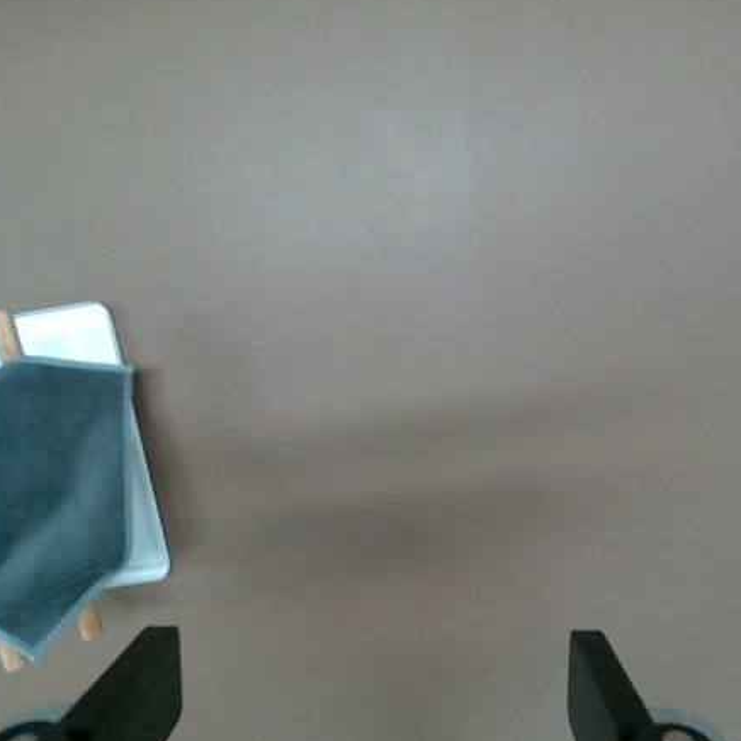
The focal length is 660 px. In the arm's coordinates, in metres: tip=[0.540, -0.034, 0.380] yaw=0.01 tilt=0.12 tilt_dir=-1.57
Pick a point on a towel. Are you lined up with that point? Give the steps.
Towel: pixel (19, 451)
Where the gripper would land: (407, 366)
Offset right in the image ≈ -0.260 m
Offset up in the image ≈ -0.033 m
Image right, in the arm's axes = (cos(yaw), sin(yaw)) = (cos(0.01), sin(0.01)) = (1.000, 0.010)
Image up, in the arm's axes = (-sin(yaw), cos(yaw)) = (-0.010, 1.000)
Move = offset right × image right + offset up × image up = -0.260 × (1.000, 0.010) + (-0.033) × (-0.010, 1.000) = (-0.260, -0.036) m
New position = tip + move = (0.540, -0.034) + (-0.260, -0.036) = (0.280, -0.070) m
Length of the move = √((-0.260)² + (-0.036)²) = 0.262 m
Lined up (within 0.02 m)? 0.262 ≥ 0.02, so no
